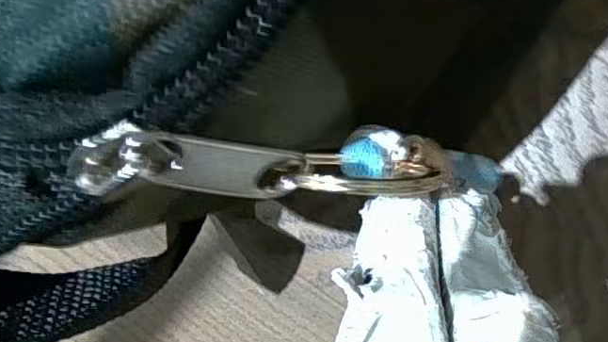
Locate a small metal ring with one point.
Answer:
(377,168)

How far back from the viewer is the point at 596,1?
0.227 m

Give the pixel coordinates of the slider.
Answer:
(104, 160)

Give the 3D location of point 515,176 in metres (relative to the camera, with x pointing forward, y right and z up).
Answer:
(0.238, 0.085, -0.002)

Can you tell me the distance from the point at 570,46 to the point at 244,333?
189 mm

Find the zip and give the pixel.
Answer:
[246,20]

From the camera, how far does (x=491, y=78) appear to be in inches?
9.54

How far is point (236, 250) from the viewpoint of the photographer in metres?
0.287

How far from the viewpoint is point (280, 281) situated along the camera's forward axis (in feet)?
0.914

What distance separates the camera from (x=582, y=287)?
23.0 centimetres

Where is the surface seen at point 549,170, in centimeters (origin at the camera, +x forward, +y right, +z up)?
(23.5, 9.8, 0.1)

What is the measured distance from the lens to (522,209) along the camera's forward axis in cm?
23.8

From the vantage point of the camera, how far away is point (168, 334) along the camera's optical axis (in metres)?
0.301

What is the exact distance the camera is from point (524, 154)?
238mm
